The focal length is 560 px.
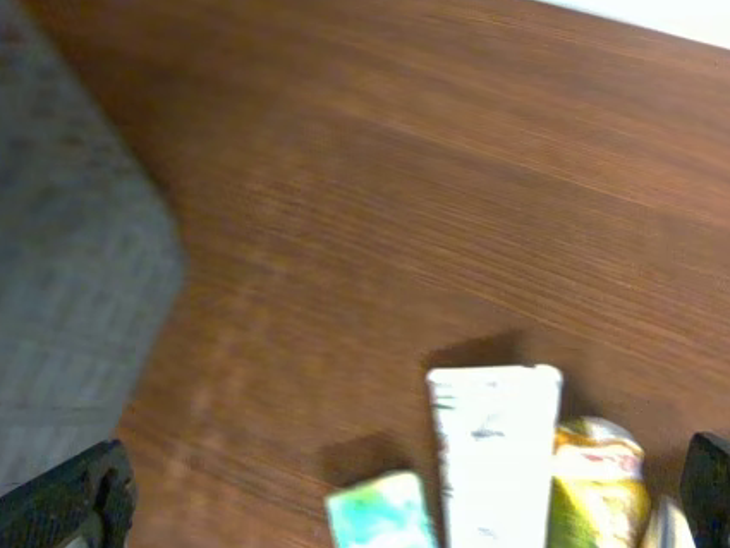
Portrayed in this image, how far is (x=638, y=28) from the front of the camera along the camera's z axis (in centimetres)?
42.1

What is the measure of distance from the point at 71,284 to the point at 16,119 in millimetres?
85

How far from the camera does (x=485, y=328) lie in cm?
36.5

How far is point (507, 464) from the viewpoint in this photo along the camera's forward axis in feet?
1.02

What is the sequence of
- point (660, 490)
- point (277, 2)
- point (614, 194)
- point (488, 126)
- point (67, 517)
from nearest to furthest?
point (67, 517), point (660, 490), point (614, 194), point (488, 126), point (277, 2)

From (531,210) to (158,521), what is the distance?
0.32 m

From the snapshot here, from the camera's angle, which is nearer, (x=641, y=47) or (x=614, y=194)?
(x=614, y=194)

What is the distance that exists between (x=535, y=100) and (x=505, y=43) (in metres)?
0.06

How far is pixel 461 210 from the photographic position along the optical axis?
0.39 metres

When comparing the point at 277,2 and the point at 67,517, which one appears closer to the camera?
the point at 67,517

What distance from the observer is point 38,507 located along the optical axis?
75 millimetres

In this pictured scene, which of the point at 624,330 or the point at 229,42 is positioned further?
the point at 229,42

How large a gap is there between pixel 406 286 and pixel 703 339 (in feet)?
0.65

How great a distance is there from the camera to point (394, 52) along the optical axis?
17.41 inches

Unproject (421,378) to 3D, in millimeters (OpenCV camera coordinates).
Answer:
(38, 68, 361)

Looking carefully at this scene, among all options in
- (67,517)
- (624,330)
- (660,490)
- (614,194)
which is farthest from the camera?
(614,194)

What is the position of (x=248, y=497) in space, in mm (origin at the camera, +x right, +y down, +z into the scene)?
(-71, 138, 352)

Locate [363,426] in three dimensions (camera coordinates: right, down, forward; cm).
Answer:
(0.0, 9.7, 35.6)

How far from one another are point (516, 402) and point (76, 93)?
27.4 cm

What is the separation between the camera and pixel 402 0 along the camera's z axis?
45.7 cm

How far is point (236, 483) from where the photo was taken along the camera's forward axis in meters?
0.35

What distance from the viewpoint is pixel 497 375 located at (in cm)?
33.7

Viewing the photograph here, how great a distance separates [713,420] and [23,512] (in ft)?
1.21
